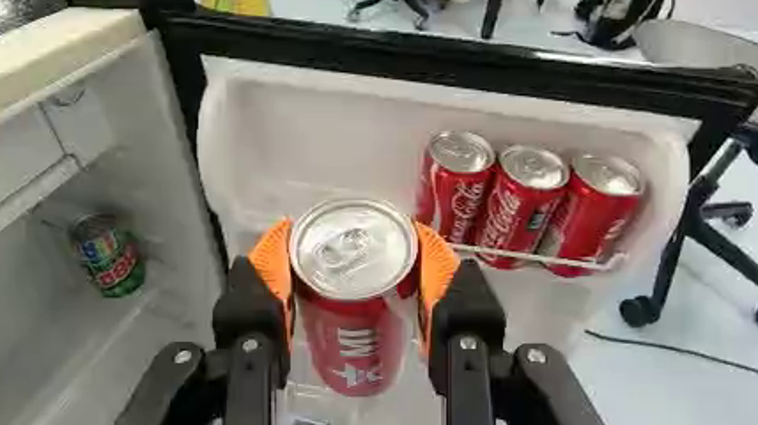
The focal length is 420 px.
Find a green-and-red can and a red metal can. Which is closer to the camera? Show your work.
Green-and-red can: at (105, 257), depth ≈ 52.5 cm
Red metal can: at (355, 346), depth ≈ 18.9 cm
Depths: 18.9 < 52.5
Answer: red metal can
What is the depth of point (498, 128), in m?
0.348
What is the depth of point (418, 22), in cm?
231.3
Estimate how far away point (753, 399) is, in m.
0.930
